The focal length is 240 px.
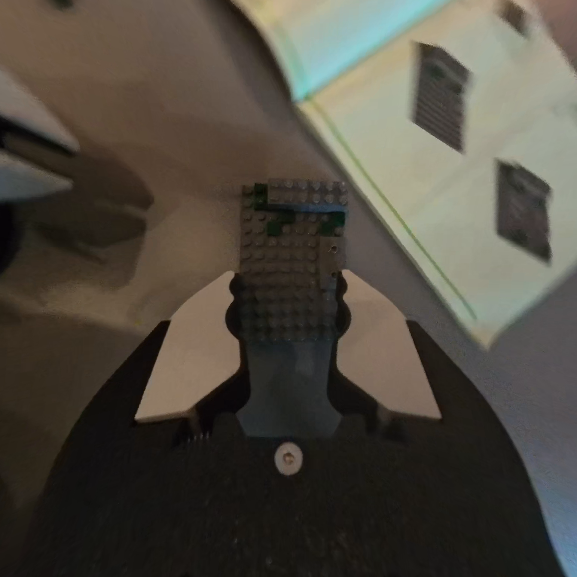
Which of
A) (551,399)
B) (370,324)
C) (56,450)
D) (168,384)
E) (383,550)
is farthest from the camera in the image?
(551,399)

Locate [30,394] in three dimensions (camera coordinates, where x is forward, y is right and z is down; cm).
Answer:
(13.9, -14.8, 6.1)

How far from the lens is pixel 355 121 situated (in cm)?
15.7

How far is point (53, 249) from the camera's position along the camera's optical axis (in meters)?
0.144

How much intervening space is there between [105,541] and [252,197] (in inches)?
5.82

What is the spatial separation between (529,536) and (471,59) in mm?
248

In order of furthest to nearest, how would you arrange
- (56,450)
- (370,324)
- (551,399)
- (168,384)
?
(551,399), (56,450), (370,324), (168,384)

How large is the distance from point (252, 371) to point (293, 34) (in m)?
0.199

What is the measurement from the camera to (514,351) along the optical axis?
6.33 inches

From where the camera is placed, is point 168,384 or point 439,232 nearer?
point 168,384

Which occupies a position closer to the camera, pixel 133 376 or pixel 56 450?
pixel 133 376

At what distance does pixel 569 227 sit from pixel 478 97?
10.8 centimetres

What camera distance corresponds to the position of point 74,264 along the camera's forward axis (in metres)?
0.144

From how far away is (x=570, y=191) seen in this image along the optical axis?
16.8 centimetres

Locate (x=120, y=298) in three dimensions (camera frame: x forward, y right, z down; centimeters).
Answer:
(14.6, -10.1, 0.6)

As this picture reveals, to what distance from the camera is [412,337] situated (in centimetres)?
8.4

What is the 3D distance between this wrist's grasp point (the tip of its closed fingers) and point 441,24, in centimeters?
20.0

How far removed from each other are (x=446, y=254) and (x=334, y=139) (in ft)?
0.342

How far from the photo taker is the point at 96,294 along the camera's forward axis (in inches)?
5.69

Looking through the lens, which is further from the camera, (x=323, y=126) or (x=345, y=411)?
(x=323, y=126)

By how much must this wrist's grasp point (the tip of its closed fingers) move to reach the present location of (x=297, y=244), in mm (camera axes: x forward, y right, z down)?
(4, 5, -18)

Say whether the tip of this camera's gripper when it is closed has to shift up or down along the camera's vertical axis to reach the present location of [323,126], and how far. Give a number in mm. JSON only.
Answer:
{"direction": "up", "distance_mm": 95}

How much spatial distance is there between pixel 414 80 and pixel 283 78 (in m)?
0.087

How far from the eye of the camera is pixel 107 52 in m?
0.151

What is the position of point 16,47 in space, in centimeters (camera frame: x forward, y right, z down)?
(14.7, -16.6, -14.7)

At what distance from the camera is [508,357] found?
0.160 metres

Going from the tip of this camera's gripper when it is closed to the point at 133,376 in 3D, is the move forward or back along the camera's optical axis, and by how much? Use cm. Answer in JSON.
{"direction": "back", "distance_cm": 7.4}
